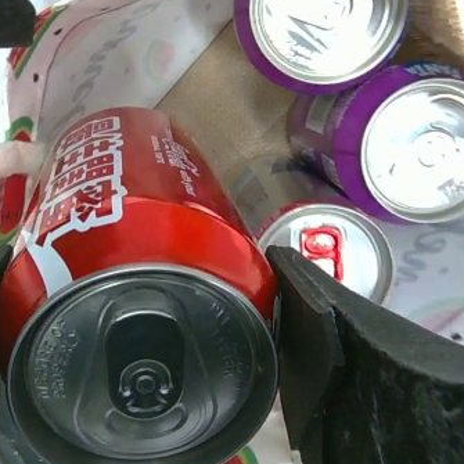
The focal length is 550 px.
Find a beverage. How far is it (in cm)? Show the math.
Position in the image: (410, 143)
Edge pixels: (378, 77), (429, 222)
Apparent span = sqrt((429 - 378)^2 + (222 - 77)^2) = 154 px
Real span ≈ 5.8 cm
Distance from the camera = focal length * real span / apparent span = 550 * 5.8 / 154 = 20.7 cm
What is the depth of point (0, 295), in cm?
11.4
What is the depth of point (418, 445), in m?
0.061
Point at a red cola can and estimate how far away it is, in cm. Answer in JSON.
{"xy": [133, 310], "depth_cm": 10.2}
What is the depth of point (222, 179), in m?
0.326
